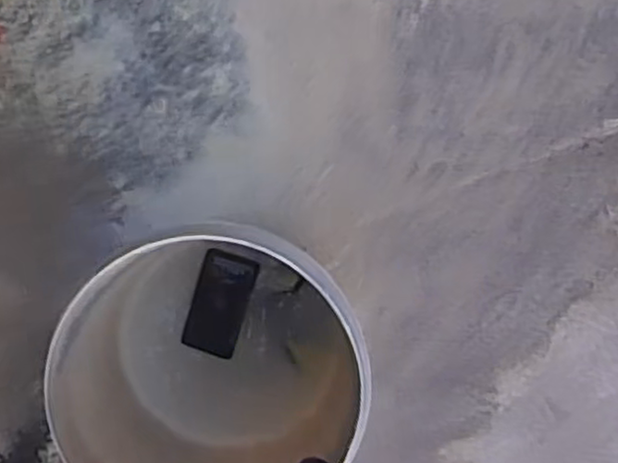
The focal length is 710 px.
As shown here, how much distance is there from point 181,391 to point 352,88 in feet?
1.538

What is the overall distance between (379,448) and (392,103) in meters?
0.480

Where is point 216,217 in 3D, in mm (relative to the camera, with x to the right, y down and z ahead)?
(-135, -18, 1010)

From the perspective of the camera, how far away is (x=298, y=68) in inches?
39.04

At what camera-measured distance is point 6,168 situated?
1.006 meters

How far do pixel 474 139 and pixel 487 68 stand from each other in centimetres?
9.4

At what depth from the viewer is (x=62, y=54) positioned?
38.84 inches

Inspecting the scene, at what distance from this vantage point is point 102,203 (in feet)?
3.295

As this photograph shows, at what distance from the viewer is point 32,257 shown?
1.016 metres

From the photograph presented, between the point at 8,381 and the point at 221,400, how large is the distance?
35.6cm

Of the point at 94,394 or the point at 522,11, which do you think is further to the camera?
the point at 522,11

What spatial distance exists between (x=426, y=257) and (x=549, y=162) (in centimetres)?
20.3

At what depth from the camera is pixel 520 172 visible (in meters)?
0.990

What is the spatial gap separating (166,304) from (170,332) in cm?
3.6

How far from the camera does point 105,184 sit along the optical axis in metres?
1.003

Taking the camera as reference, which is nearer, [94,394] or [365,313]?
[94,394]

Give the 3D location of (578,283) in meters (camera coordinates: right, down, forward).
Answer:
(0.354, 0.072, 0.984)

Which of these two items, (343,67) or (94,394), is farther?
(343,67)

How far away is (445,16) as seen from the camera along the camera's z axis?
3.246ft

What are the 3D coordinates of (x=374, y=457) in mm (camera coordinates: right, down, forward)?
(87, 318, 990)

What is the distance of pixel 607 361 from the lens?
0.990m
